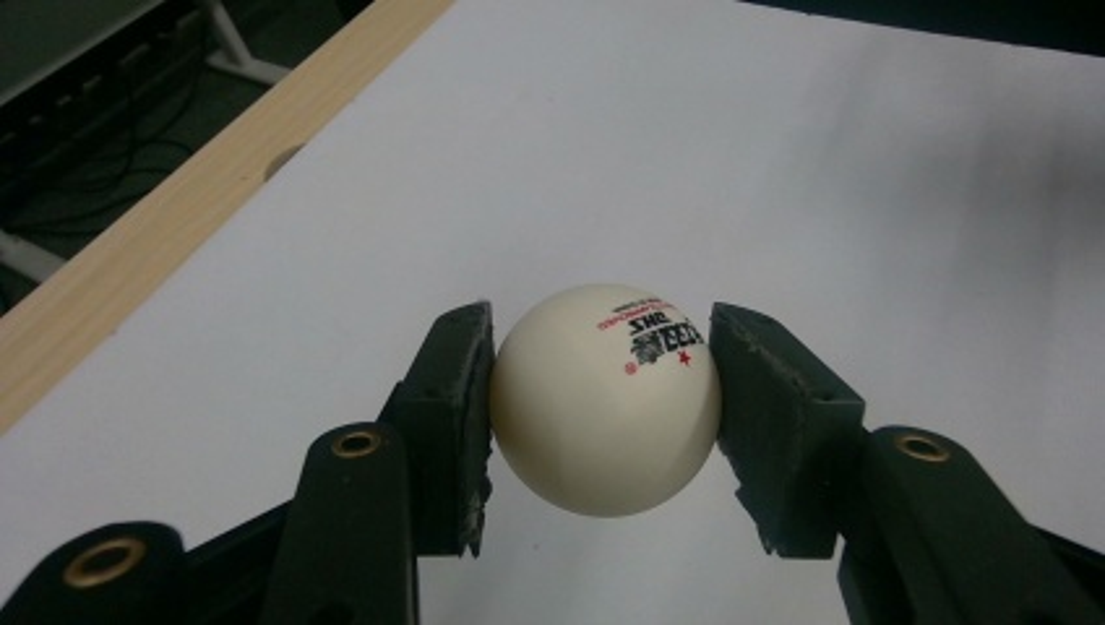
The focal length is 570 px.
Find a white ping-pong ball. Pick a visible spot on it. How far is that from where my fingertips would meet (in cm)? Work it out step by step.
Where the fingertips would meet: pixel (600, 350), depth ≈ 11.4 cm
White ping-pong ball: pixel (605, 397), depth ≈ 7.2 cm
Ahead = object depth − fingertip depth = 7.2 − 11.4 = -4.2 cm
Right of the fingertips ≈ -0.3 cm
Down from the fingertips ≈ 0.3 cm
Straight-line distance = √(ahead² + right² + down²) = √((-4.2)² + (-0.3)² + 0.3²) = 4.2 cm
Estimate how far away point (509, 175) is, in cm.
32.8
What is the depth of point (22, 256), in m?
1.24
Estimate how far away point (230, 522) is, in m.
0.23
